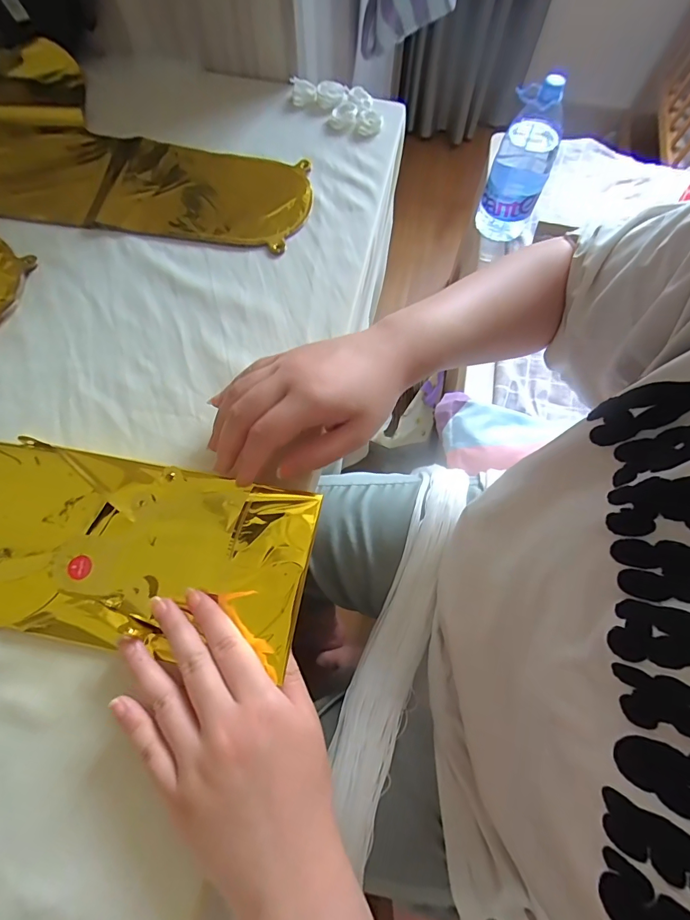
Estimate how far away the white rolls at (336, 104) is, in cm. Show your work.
Edges: (290, 95), (383, 120)
Actual size ≈ 10.5 cm
Size in pixels = √((383 - 290)² + (120 - 95)²) = 96 px
Focal length ≈ 410 px
Depth = focal length · actual size / size in pixels = 410 · 10.5 / 96 = 44.8 cm
